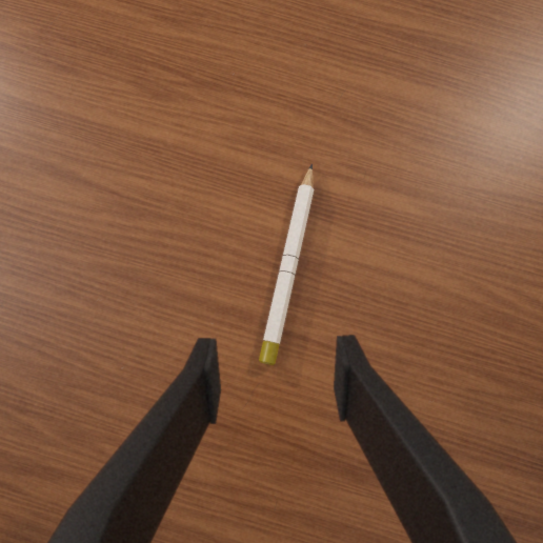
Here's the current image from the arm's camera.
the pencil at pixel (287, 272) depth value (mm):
223
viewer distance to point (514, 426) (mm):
217
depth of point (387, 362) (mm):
223
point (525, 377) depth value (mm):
223
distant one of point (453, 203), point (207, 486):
point (453, 203)
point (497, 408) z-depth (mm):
219
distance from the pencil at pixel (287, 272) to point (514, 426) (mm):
150
